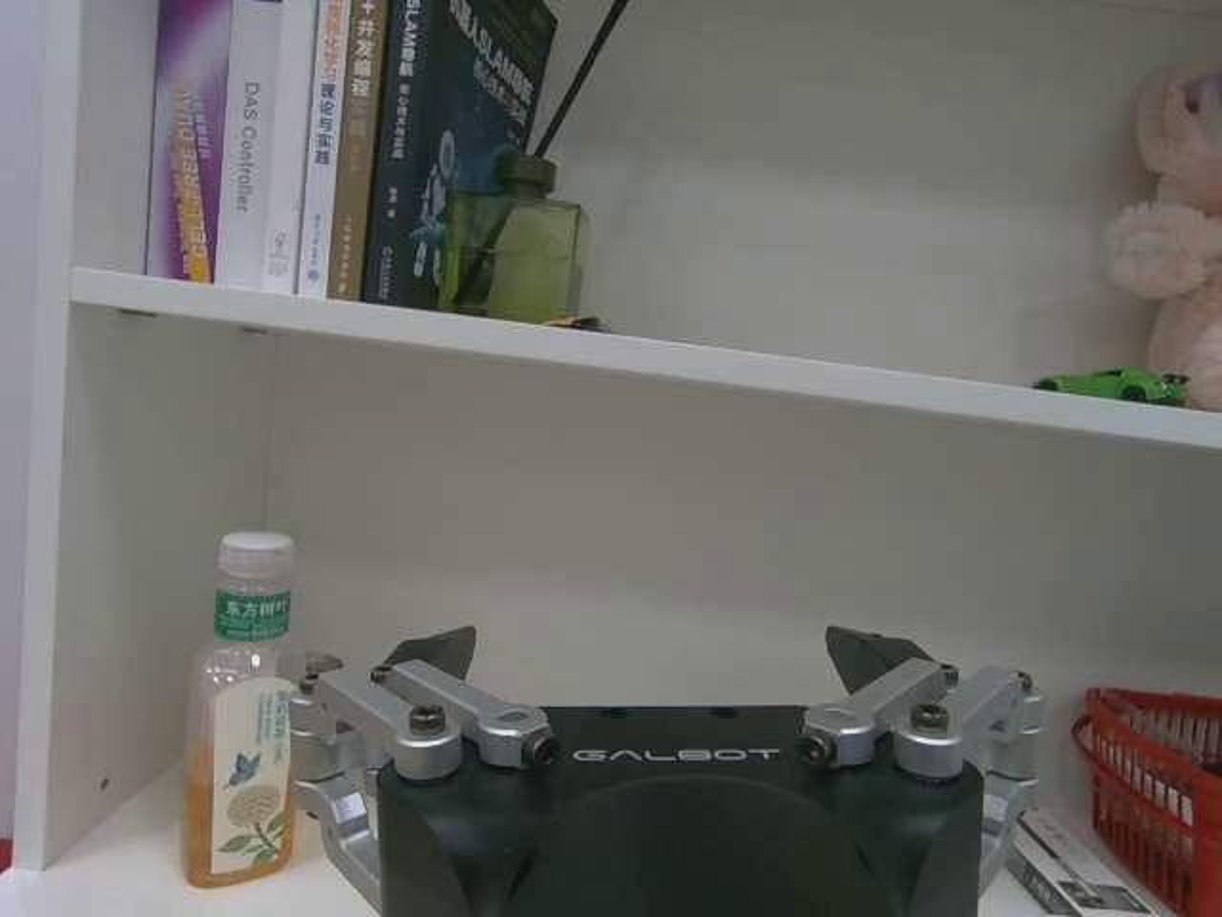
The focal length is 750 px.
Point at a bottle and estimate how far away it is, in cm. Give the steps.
Location: (239, 807)
Opposite edges: (237, 533), (237, 881)
Span in the image = 881 - 533 = 348 px
Physical span ≈ 20.6 cm
Distance = focal length × physical span / span in the image = 750 × 20.6 / 348 = 44.4 cm
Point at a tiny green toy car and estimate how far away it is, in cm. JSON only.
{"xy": [1131, 383], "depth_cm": 44.3}
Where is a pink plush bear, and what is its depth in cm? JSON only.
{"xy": [1165, 243], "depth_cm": 51.1}
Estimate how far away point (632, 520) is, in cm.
65.0
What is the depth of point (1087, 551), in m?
0.646
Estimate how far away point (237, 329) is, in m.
0.572
